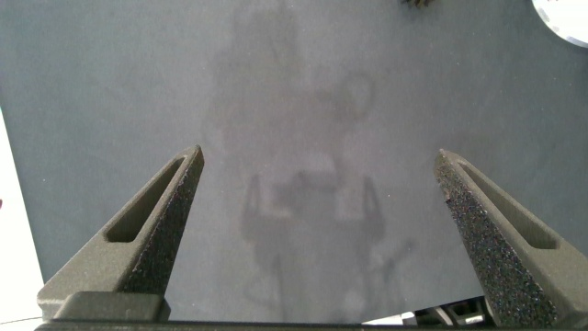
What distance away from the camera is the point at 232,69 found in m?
0.286

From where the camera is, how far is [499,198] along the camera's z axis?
95 mm

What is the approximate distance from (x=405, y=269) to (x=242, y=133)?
7.96 inches

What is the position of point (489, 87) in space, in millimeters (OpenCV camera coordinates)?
(185, -73, 280)

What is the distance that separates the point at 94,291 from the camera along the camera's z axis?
0.199ft

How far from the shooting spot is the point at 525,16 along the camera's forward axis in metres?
0.279

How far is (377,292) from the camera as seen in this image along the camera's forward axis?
0.925 ft

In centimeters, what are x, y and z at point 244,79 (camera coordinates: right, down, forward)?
(-4.7, -8.2, 28.6)

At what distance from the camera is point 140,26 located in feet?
0.944

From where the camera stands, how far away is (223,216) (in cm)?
28.6

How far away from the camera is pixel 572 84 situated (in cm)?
27.7

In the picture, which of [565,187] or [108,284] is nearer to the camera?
[108,284]

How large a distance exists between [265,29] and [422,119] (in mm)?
172

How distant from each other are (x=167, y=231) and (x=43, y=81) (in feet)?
1.001

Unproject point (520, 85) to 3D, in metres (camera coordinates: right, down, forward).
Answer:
(0.214, -0.076, 0.279)

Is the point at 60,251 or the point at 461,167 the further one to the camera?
the point at 60,251

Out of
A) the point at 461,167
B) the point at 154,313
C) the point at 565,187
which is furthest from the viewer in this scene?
the point at 565,187

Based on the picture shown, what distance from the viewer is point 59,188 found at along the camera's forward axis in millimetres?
288

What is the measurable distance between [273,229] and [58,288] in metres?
0.227

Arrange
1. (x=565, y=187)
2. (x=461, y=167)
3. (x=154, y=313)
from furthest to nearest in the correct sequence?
(x=565, y=187)
(x=461, y=167)
(x=154, y=313)

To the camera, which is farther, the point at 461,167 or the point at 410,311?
the point at 410,311

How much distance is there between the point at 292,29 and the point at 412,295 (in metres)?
0.278

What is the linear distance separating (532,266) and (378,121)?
8.72 inches
